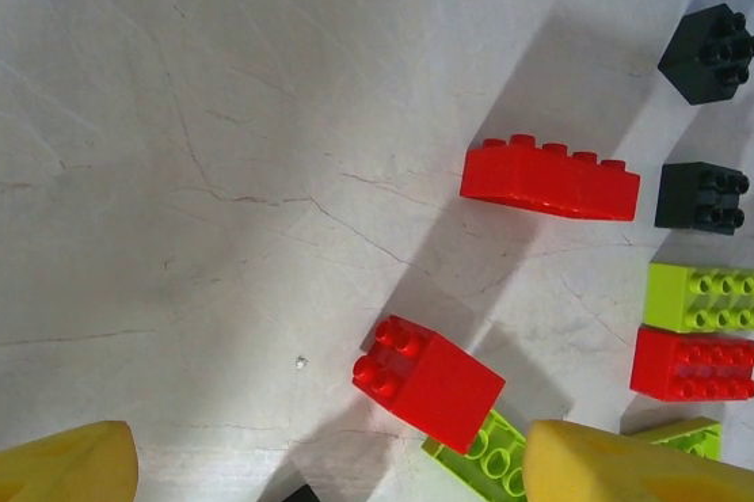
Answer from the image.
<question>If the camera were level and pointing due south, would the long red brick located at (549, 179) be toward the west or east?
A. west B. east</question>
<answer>A. west</answer>
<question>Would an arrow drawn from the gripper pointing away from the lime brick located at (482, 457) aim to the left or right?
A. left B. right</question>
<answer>A. left</answer>
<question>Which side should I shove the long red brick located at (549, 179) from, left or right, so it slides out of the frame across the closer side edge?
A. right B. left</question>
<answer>B. left</answer>
